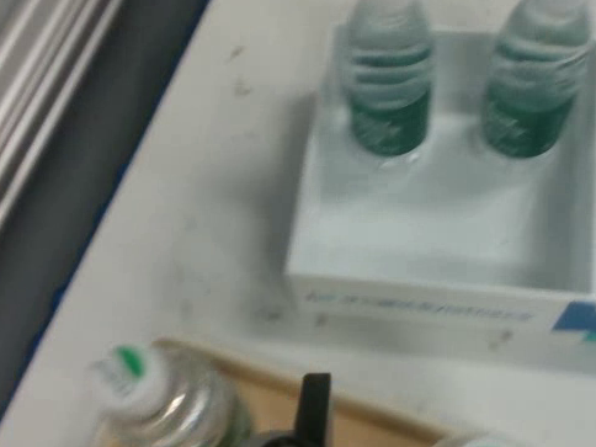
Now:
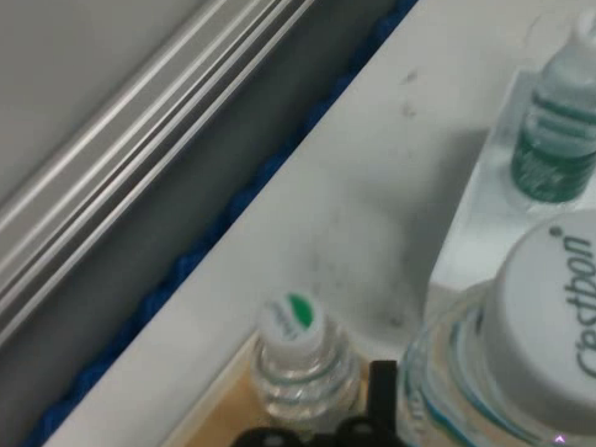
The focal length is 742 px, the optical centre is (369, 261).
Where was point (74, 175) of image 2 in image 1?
out of view
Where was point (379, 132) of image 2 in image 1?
[214, 119]
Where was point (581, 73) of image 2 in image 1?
[382, 23]
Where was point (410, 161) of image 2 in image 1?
[253, 143]
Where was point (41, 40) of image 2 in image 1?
out of view
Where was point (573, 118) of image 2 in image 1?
[389, 69]
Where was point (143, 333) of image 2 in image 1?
[14, 396]
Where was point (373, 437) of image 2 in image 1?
on the gripper
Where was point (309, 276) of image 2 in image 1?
[176, 290]
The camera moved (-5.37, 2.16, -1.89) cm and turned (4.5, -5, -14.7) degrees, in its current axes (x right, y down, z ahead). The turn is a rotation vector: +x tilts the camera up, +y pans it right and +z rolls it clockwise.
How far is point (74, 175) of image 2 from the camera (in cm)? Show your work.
Match in image 1: out of view, so can't triangulate
Depth by eye ≈ 64.6 cm
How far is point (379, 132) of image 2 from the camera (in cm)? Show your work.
Match in image 1: (214, 119)
Lens distortion: small
Without the rotation = (214, 119) rotated by (-4.5, 5, 14.7) degrees = (314, 154)
Disparity in x = 314 − 379 = -65 px
Pixels from centre = 314 − 369 = -55 px
Depth = (focal length × move right − pixels from centre × move ahead) ÷ disparity = (742 × (-5.37) − (-55) × (-1.89)) ÷ (-65) = (-3984.54 − 103.95) ÷ (-65) = -4088.49 ÷ (-65) = 62.9 cm
